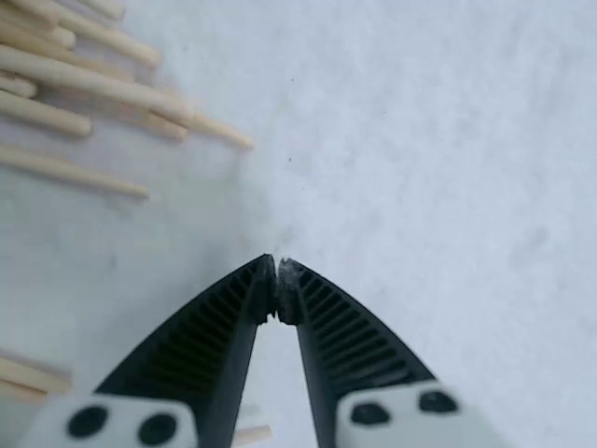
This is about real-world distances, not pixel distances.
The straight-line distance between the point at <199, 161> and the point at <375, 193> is 65mm.
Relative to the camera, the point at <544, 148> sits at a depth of 170mm.
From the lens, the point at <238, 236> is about 150mm away.
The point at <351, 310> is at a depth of 109mm.
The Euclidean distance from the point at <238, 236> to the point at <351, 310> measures 57mm.
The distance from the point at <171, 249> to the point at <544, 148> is 150mm.
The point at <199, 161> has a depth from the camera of 146mm.
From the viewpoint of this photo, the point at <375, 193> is 158mm away.
